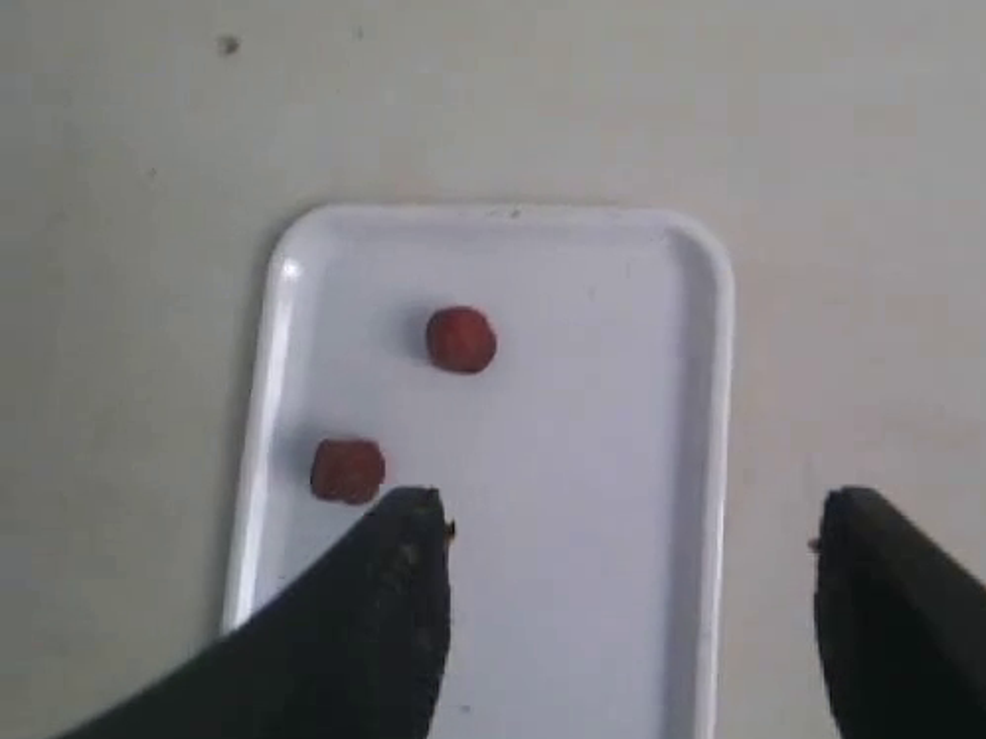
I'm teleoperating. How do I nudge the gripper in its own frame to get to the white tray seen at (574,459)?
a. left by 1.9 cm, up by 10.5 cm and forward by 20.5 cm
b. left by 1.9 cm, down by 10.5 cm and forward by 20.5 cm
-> b
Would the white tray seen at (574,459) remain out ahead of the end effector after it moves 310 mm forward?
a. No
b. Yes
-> a
